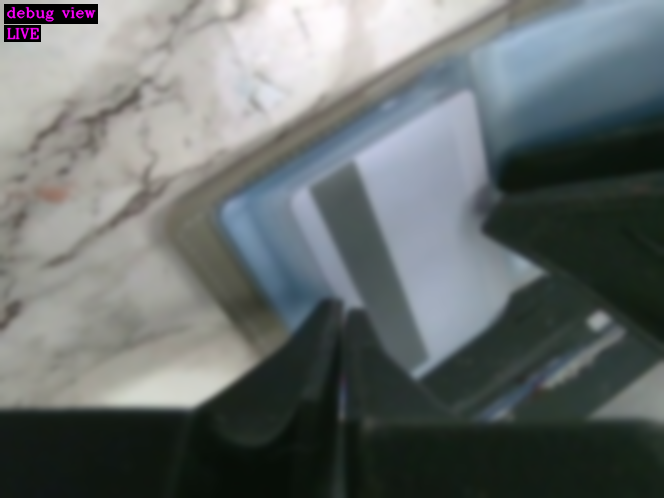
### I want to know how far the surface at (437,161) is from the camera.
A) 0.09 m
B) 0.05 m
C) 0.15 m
C

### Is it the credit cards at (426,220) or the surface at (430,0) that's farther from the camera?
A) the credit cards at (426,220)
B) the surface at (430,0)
A

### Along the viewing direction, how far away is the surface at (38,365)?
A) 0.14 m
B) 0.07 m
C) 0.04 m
A

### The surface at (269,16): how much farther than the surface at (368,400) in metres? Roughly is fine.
0.04 m

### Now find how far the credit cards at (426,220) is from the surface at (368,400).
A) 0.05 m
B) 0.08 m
B

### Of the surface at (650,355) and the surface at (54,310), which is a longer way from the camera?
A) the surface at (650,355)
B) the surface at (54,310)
A

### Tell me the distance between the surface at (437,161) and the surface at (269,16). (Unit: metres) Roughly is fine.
0.06 m

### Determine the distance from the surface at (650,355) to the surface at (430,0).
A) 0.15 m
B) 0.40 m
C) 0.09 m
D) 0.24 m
D

